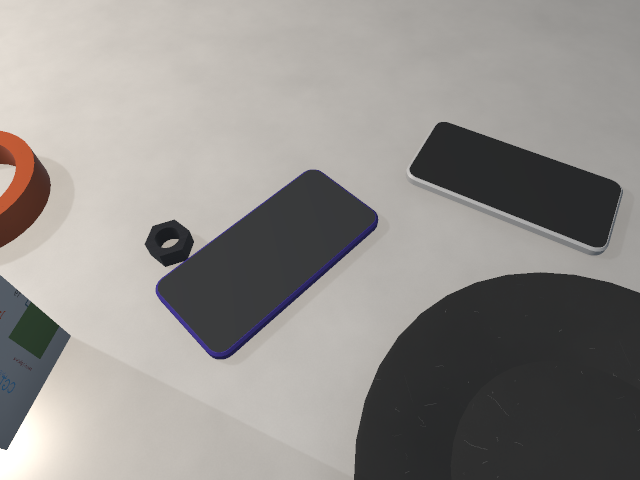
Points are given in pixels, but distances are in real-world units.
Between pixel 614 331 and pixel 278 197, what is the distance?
8.80 inches

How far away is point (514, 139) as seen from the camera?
14.70 inches

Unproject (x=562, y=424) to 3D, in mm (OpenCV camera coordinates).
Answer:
(128, 98, 250)

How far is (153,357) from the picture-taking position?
0.28m

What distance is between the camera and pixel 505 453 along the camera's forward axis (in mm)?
243

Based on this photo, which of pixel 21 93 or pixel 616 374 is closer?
pixel 616 374

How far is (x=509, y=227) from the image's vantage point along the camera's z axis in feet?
1.07

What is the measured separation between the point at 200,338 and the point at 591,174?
0.961 feet

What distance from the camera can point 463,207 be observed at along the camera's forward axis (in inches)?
13.25

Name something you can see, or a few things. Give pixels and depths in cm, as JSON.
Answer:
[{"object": "nut", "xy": [168, 234], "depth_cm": 32.0}]

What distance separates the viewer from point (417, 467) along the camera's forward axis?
0.23 meters

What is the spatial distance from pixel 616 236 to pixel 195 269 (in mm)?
282

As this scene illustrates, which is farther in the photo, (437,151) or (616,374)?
(437,151)

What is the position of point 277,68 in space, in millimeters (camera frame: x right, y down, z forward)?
(-38, -155, 427)

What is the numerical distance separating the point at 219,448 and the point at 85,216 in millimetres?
192

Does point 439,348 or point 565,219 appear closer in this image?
point 439,348

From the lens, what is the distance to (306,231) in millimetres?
317

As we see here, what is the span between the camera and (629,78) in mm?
413
